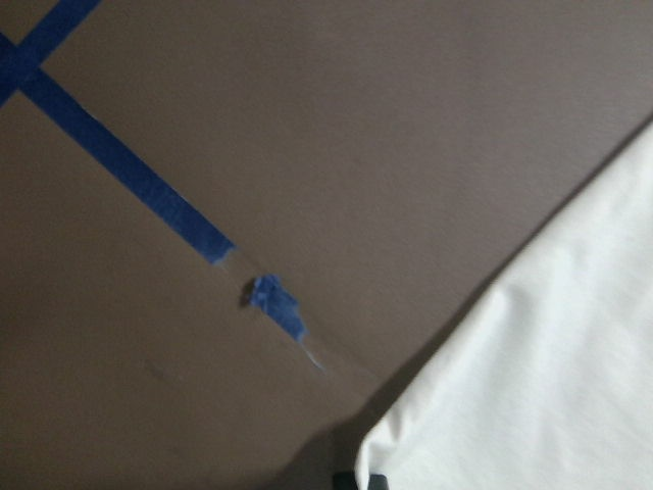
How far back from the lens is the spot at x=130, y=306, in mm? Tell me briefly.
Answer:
Close to 159 mm.
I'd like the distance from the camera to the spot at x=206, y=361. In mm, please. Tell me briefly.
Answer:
Estimated at 160 mm.
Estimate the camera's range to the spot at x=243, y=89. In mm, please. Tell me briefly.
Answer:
160 mm from the camera.
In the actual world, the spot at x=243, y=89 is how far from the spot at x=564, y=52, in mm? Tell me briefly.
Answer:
Best guess: 111 mm.
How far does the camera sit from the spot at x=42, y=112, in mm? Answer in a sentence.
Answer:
The spot at x=42, y=112 sits about 158 mm away.
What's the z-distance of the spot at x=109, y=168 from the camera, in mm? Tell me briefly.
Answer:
Estimated at 159 mm.
